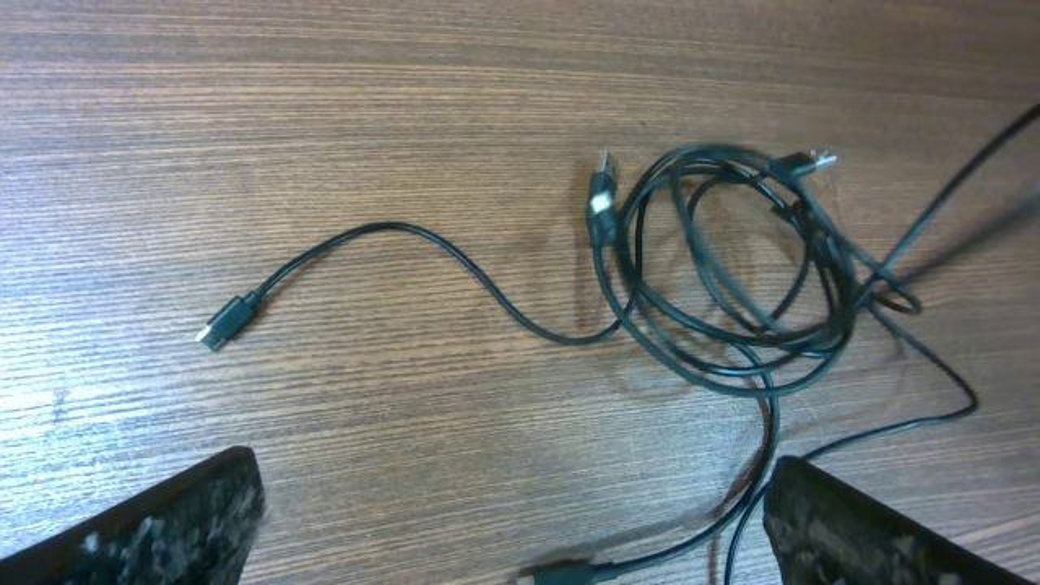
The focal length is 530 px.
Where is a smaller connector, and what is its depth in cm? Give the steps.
Location: (233, 317)
Opposite edges: (204, 343), (255, 298)
Size in pixels = √((255 − 204)² + (343 − 298)²) = 68 px
Physical size ≈ 2.5 cm
Distance from the camera = focal length × physical size / size in pixels = 530 × 2.5 / 68 = 19.5 cm
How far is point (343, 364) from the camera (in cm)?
21.8
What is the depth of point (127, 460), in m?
0.19
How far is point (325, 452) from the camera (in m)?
0.21
